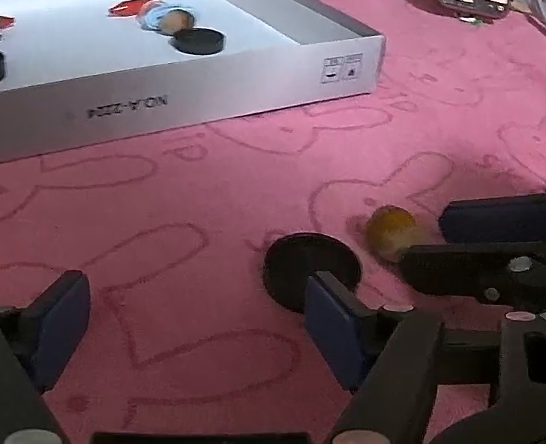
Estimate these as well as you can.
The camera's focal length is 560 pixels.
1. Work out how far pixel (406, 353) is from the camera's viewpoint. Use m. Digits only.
0.088
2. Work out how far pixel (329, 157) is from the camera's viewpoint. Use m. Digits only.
0.263
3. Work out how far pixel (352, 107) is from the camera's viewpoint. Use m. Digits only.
0.307
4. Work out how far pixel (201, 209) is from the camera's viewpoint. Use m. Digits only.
0.219
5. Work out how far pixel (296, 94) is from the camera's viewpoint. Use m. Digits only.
0.288
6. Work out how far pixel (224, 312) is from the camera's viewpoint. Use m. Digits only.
0.179
